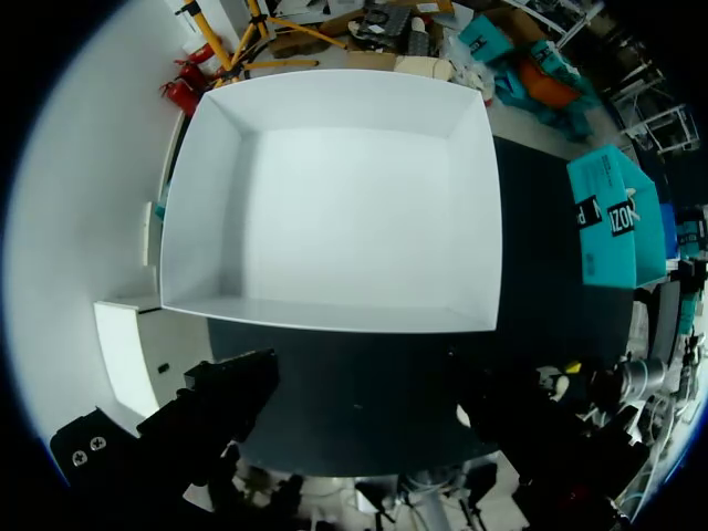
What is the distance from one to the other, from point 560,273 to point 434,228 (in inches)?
12.01

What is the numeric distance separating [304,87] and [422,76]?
0.15m

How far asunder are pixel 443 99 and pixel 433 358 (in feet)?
1.27

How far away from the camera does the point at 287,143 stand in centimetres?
33.9

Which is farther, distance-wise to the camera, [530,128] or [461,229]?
[530,128]

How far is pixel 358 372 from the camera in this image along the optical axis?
347 mm

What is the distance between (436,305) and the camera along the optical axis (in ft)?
1.14

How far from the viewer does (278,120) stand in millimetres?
307

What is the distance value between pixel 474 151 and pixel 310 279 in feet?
0.96

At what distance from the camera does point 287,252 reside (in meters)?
0.34

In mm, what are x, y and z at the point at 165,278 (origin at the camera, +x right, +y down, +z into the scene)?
(-230, 7, 204)

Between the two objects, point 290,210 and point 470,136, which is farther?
point 290,210

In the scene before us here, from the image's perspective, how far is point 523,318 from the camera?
35.1 centimetres

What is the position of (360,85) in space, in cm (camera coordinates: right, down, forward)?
(-0.1, -23.9, 23.0)

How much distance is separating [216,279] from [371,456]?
431 millimetres

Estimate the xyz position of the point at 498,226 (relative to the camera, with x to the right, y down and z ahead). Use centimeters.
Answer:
(14.1, -4.7, 20.7)

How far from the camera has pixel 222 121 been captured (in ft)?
0.86

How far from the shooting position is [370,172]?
0.34 meters

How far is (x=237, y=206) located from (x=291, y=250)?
0.13m

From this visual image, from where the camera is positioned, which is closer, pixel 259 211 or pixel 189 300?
pixel 189 300

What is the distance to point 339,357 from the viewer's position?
34.7 cm

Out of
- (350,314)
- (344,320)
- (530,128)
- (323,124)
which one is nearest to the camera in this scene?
(344,320)

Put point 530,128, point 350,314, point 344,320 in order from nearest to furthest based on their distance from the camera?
1. point 344,320
2. point 350,314
3. point 530,128
